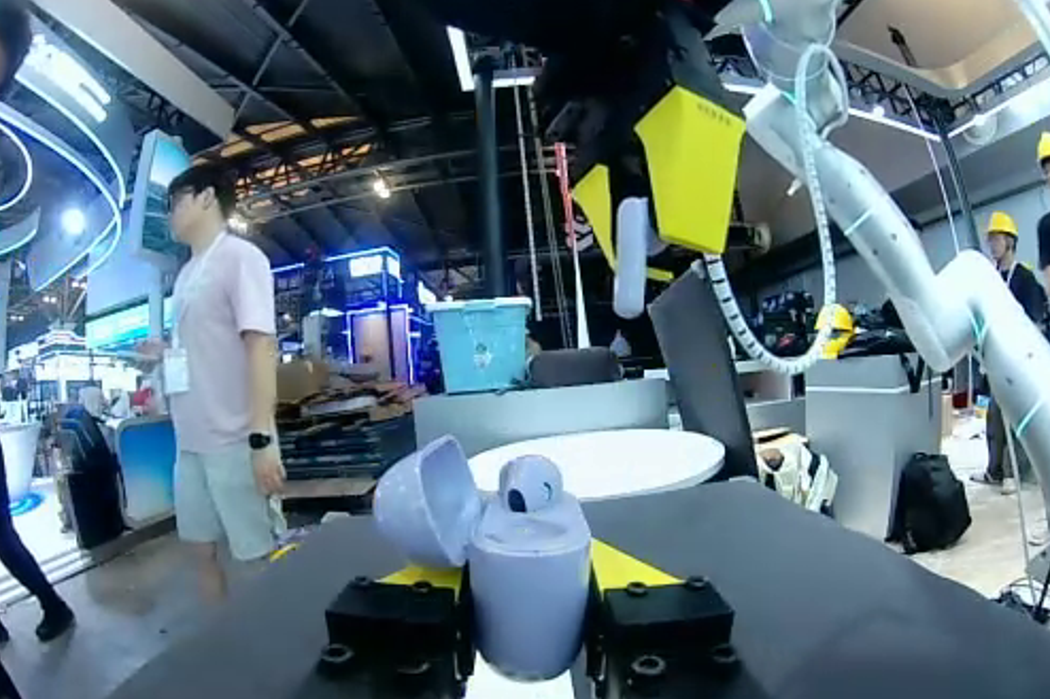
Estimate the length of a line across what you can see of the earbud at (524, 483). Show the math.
True size ≈ 1.5 cm
Endpoints: (500, 483), (562, 483)
Apparent size = 562 - 500 = 62 px
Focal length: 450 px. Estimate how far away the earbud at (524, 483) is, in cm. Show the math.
Depth = focal length * true size / apparent size = 450 * 1.5 / 62 = 10.9 cm
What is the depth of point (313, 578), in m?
0.412
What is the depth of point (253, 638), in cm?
28.0
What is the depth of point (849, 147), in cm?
327.7
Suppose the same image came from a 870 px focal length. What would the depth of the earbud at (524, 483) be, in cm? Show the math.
Depth = focal length * true size / apparent size = 870 * 1.5 / 62 = 21.0 cm
